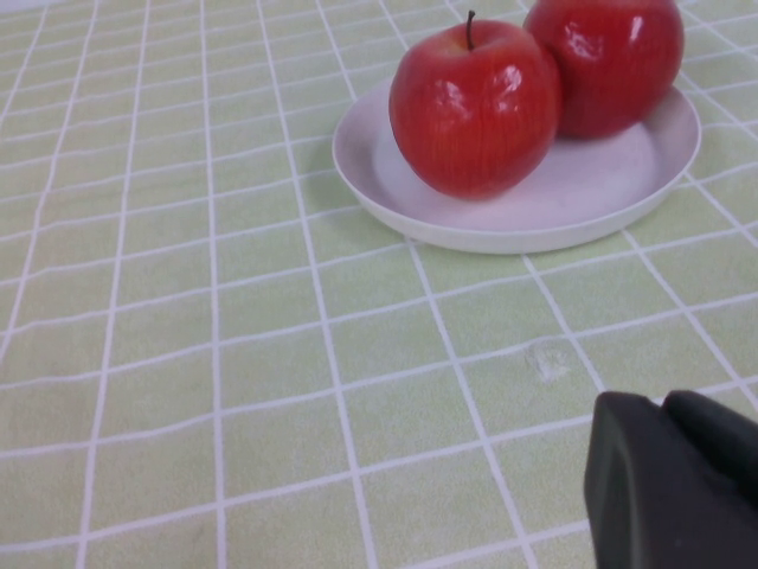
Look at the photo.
**Which side should I shove the white plate at pixel (590, 189) from, right or left, so it slides out of the frame across the closer side edge?**
Left

**If you had to point to where the white plate at pixel (590, 189) is, would you point left or right of centre?**
Right

